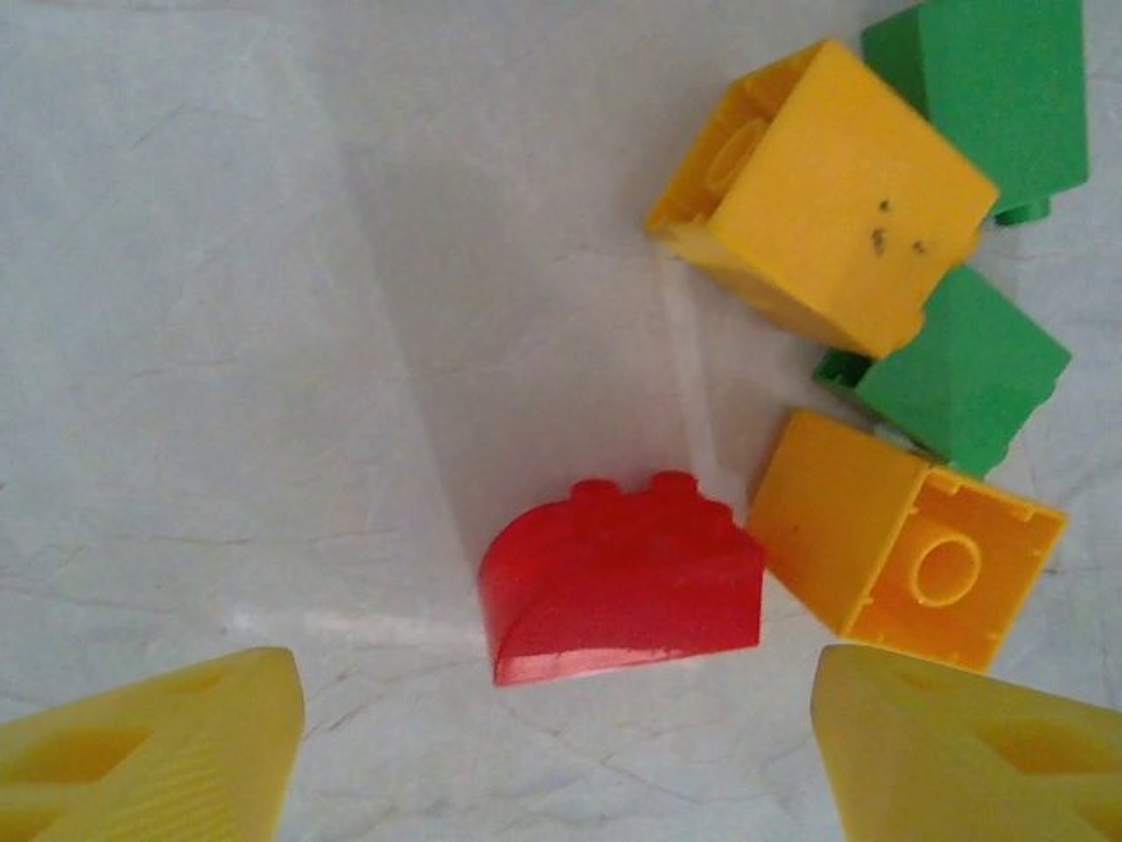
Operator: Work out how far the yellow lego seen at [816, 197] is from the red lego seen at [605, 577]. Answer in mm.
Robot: Around 68 millimeters
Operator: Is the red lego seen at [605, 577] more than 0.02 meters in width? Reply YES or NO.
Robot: YES
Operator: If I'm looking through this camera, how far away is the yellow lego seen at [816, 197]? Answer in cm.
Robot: Around 10.1 centimeters
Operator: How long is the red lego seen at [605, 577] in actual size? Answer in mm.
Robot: Around 53 millimeters
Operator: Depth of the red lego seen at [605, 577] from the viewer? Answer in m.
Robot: Around 0.117 meters
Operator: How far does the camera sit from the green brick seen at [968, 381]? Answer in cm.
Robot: Around 13.3 centimeters
